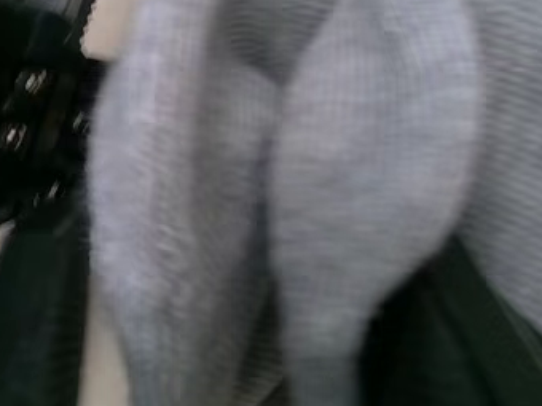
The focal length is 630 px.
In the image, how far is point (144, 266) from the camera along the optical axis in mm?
64

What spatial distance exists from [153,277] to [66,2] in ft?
0.211

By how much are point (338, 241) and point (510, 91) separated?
0.031m

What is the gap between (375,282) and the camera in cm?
7.2

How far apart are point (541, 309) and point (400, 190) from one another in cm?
2.7

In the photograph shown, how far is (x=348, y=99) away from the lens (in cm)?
7.7

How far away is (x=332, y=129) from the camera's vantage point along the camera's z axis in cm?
7.6

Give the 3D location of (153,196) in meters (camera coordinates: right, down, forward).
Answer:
(-0.012, -0.001, 0.063)

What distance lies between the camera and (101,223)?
6.7 cm

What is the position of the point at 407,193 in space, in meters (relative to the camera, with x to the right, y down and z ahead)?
(0.015, -0.001, 0.074)

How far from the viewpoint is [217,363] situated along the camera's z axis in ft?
0.231

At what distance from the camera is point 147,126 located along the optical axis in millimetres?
75

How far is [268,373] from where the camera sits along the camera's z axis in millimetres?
76

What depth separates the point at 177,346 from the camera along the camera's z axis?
0.066 meters

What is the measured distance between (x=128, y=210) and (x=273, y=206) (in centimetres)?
1.9

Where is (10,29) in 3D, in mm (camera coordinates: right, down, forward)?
(-43, -28, 95)

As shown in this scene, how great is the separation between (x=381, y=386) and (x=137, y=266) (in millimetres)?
34
